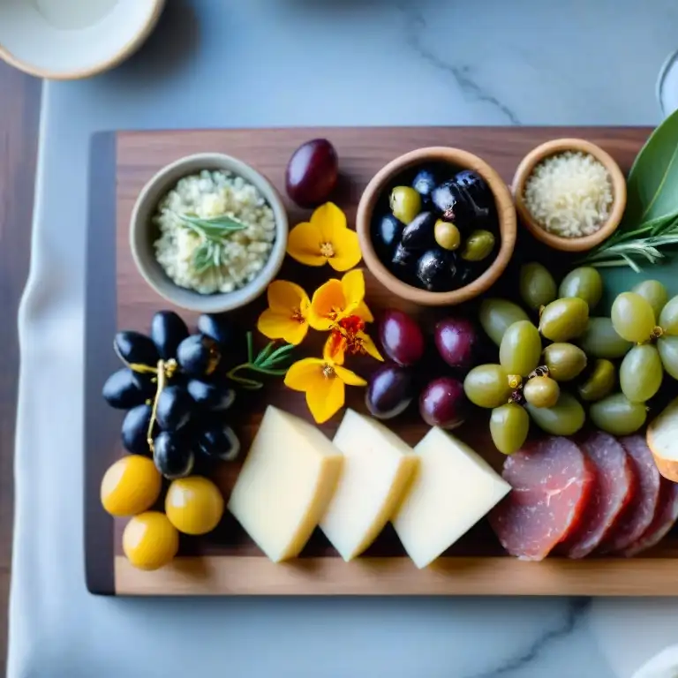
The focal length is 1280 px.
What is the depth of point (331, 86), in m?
0.676
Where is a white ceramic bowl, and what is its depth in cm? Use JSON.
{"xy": [152, 232], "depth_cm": 60.5}
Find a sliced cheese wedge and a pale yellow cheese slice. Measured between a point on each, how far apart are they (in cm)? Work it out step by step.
Sliced cheese wedge: at (365, 484), depth ≈ 62.3 cm
Pale yellow cheese slice: at (285, 485), depth ≈ 62.4 cm
Difference in the image plane ≈ 3.9 cm
Depth difference = 62.4 − 62.3 = 0.1 cm
Distance = √(difference in the image plane² + depth difference²) = √(3.9² + 0.1²) = 3.9 cm
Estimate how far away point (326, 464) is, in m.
0.617
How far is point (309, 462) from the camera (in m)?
0.620
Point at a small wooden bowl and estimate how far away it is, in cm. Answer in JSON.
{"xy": [463, 164], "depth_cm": 59.5}
